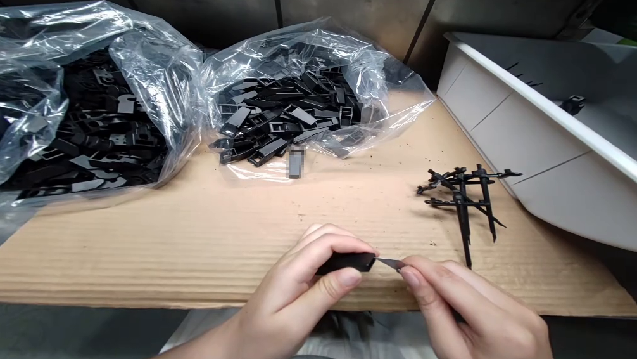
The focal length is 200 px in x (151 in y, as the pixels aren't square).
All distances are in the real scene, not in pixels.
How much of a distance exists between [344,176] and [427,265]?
14.3 cm

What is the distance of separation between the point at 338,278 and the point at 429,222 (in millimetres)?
134

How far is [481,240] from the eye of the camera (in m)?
0.207

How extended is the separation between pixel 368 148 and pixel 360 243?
17.5 centimetres

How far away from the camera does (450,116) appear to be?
12.94 inches

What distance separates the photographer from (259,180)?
245 millimetres

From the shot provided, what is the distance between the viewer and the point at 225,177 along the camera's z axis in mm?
247

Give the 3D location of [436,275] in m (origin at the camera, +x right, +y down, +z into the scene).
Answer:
(0.072, 0.076, 0.128)

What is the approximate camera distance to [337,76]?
31.8 cm

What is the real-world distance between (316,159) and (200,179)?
0.140 m

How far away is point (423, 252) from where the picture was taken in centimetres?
20.1

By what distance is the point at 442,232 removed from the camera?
0.212 metres

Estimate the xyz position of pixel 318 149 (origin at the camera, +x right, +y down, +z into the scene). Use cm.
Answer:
(0.0, -5.5, 27.2)

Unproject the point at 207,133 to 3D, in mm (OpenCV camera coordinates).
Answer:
(-147, -83, 269)

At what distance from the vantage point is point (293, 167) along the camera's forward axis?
248mm

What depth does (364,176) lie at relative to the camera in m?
0.249

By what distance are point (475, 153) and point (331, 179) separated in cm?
22.2

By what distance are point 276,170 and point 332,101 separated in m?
0.155
